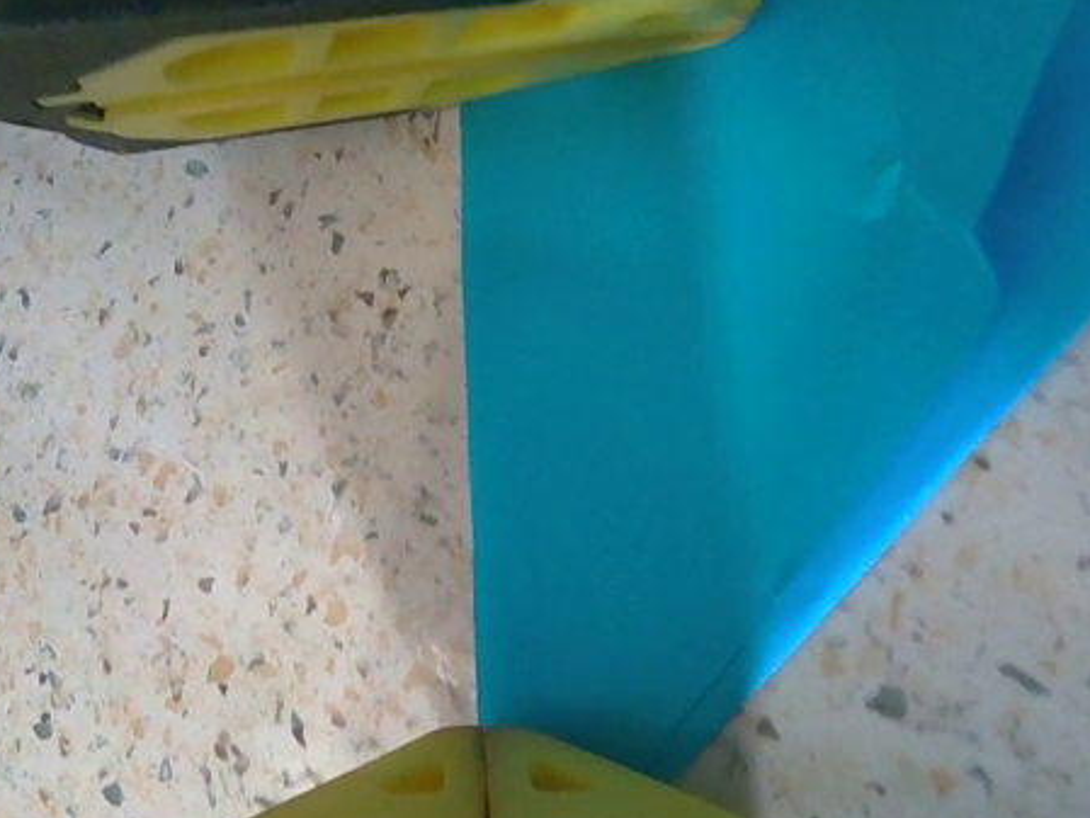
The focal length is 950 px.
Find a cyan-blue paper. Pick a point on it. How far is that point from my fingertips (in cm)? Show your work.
Where the fingertips would meet: pixel (491, 785), depth ≈ 9.3 cm
Cyan-blue paper: pixel (773, 263), depth ≈ 8.6 cm
Ahead = object depth − fingertip depth = 8.6 − 9.3 = -0.7 cm
Right of the fingertips ≈ 2.6 cm
Down from the fingertips ≈ -5.0 cm
Distance = √(ahead² + right² + down²) = √((-0.7)² + 2.6² + (-5.0)²) = 5.7 cm
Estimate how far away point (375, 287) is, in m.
0.113
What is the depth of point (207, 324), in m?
0.126
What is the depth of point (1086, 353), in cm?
7.5
